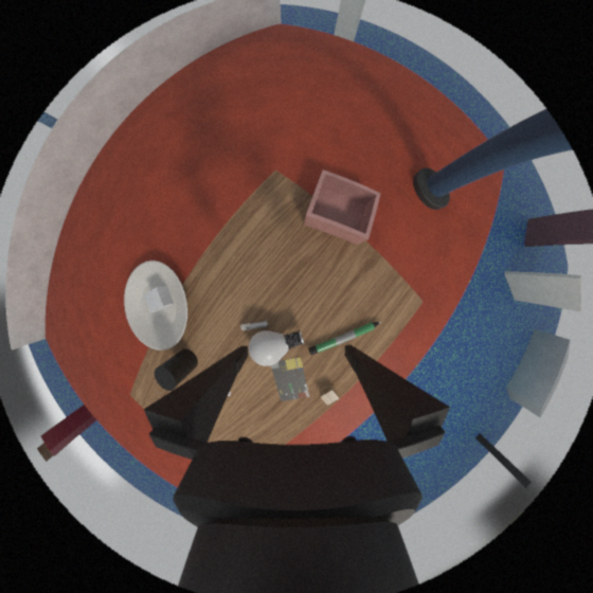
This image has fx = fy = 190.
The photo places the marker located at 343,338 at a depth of 30.6 centimeters.
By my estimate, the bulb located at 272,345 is 26.9 centimeters from the camera.
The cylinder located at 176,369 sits 25.1 centimeters from the camera.
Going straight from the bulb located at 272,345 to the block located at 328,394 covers 13.9 centimeters.
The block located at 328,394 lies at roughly 30.5 centimeters from the camera.
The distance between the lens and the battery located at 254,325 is 30.4 centimeters.
